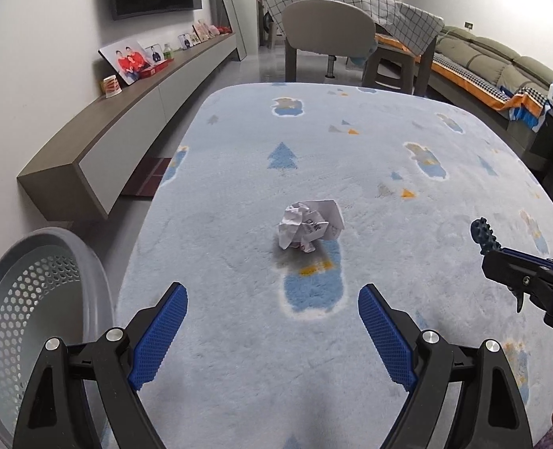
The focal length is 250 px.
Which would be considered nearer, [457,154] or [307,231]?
[307,231]

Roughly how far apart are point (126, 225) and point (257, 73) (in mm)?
1944

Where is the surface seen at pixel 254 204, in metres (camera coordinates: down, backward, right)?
(-0.019, -0.229, -0.021)

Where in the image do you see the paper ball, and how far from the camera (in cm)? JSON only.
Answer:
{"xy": [310, 225], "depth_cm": 17.7}

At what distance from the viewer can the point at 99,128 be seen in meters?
0.503

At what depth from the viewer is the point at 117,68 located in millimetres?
709

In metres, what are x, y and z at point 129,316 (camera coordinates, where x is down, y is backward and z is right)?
(0.071, -0.153, -0.113)

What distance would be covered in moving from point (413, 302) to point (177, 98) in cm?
118.5

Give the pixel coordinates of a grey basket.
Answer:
(35, 312)

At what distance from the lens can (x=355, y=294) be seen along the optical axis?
0.558 feet

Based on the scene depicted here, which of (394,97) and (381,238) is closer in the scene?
(381,238)

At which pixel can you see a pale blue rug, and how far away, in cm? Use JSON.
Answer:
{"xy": [353, 177], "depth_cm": 25.7}

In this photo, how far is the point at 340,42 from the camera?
70.6 cm

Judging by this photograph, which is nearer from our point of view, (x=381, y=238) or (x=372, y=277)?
(x=372, y=277)

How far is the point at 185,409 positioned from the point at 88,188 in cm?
58.0

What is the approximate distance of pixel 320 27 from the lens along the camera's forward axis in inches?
26.05

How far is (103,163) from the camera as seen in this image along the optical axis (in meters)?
0.520

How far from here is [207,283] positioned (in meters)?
0.176

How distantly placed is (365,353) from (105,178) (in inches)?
27.21

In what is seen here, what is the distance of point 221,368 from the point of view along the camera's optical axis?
0.135m
